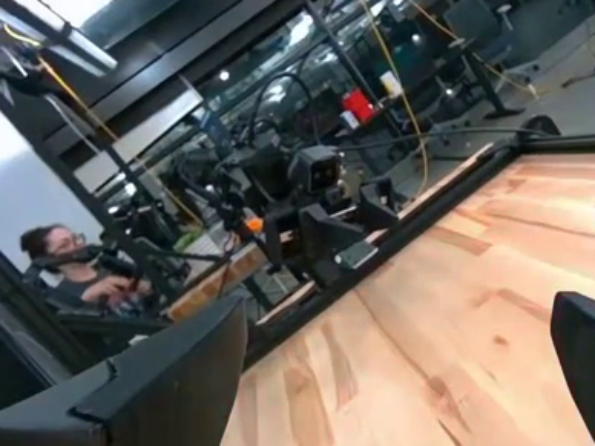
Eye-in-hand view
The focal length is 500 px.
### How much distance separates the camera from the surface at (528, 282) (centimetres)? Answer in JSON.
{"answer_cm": 45.7}

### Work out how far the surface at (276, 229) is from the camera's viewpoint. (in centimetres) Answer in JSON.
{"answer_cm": 57.5}

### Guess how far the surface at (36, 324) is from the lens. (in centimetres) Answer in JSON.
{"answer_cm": 73.8}

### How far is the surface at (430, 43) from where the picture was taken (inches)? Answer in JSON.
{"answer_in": 185.2}

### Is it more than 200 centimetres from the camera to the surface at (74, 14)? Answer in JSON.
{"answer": true}

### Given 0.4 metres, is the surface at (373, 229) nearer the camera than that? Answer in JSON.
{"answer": false}

